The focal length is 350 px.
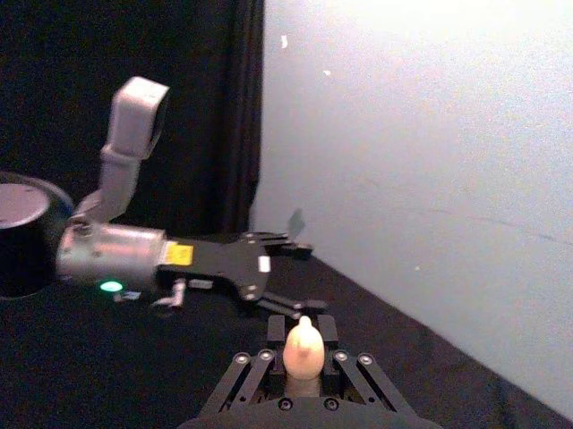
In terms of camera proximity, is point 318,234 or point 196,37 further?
point 196,37

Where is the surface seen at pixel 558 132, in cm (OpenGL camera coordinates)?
(28.6, 8.6, -36.6)

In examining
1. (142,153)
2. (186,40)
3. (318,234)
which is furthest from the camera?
(186,40)

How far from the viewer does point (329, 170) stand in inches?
27.38

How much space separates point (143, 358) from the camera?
0.386 metres

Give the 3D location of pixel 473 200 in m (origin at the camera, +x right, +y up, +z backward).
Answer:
(0.241, 0.018, -0.448)

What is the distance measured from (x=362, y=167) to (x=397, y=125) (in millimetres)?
98

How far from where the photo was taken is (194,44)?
0.859 metres

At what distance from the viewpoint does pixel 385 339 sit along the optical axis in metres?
0.464

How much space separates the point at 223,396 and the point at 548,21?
474 mm

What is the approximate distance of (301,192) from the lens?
0.787 metres

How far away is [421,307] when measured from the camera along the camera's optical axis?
52.2 centimetres

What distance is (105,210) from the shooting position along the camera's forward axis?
264 mm

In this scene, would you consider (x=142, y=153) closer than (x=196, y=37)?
Yes

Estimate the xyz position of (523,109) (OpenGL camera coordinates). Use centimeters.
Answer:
(26.8, 11.9, -39.3)

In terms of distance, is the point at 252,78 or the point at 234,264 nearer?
the point at 234,264

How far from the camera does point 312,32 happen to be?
0.722 meters

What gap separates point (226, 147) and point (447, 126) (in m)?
0.601

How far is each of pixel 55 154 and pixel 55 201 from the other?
594 millimetres

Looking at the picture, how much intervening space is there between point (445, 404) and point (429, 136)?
34.0cm

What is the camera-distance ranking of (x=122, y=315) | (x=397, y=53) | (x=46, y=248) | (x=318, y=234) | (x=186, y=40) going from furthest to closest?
(x=186, y=40) > (x=318, y=234) > (x=397, y=53) > (x=122, y=315) > (x=46, y=248)

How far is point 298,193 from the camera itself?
79.5 centimetres

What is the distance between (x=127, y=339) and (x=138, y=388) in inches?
3.45
